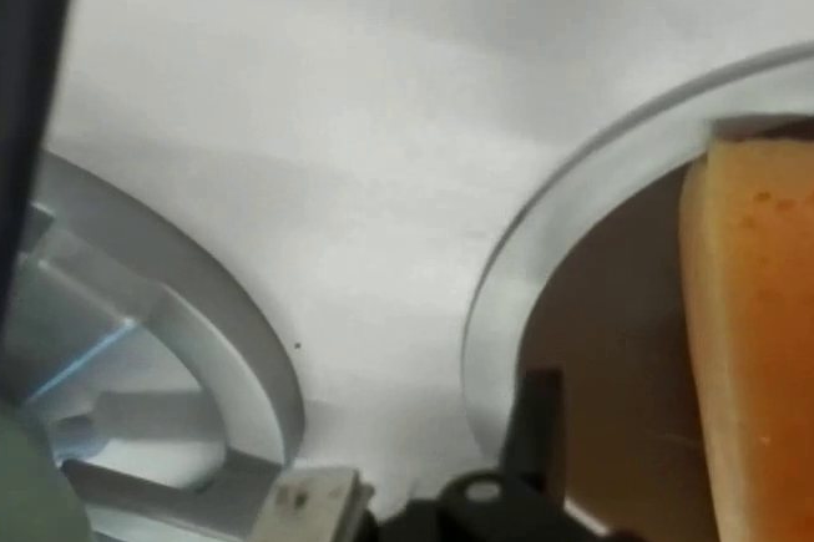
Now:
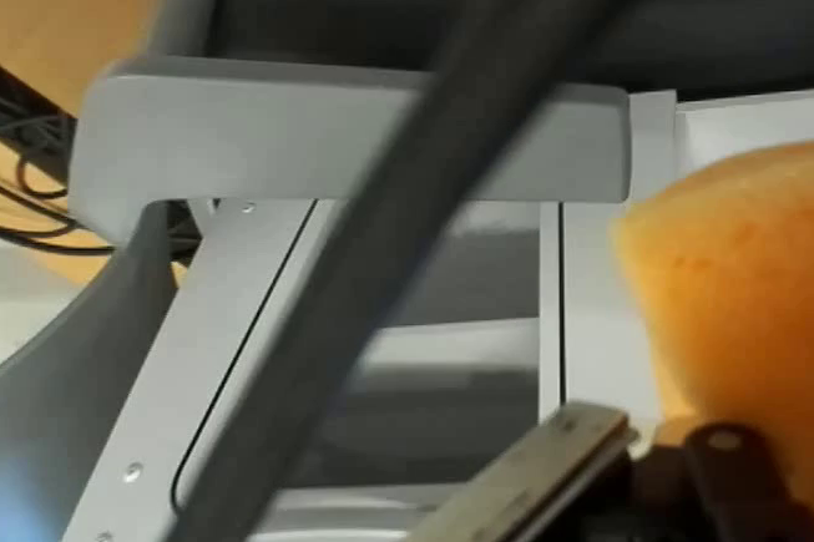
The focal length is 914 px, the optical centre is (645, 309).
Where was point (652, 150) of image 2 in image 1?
out of view
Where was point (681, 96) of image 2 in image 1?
out of view
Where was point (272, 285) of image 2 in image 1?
out of view
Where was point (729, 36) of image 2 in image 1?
out of view
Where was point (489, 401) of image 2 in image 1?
out of view
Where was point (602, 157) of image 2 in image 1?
out of view
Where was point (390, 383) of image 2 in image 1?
out of view
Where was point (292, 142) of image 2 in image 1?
out of view
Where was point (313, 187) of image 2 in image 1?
out of view
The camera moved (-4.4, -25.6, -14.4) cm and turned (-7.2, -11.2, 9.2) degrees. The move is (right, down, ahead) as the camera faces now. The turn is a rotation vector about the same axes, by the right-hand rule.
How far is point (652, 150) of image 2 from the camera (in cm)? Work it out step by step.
In image 1: out of view, so can't triangulate
Depth by eye ≈ 48.3 cm
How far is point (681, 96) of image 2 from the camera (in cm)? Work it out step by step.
In image 1: out of view, so can't triangulate
Depth by eye ≈ 53.1 cm
